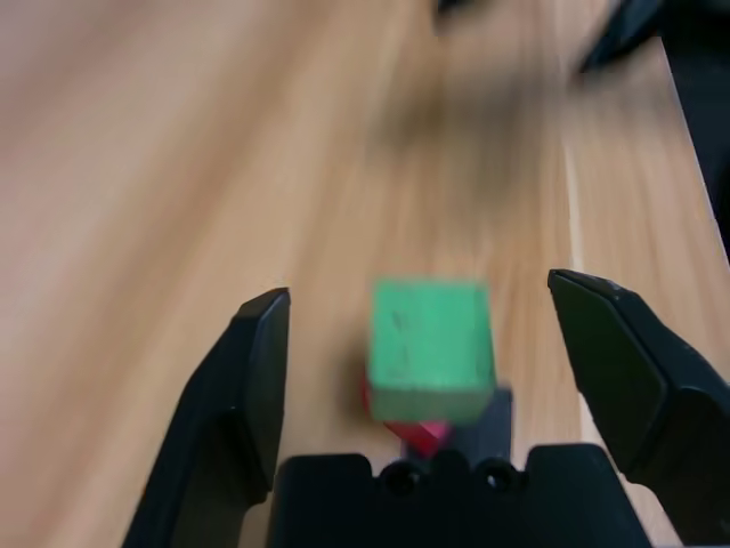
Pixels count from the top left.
more distant of the green block / the spot at x=561, y=109: The spot at x=561, y=109
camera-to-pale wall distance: Pale wall not found
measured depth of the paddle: No paddle visible
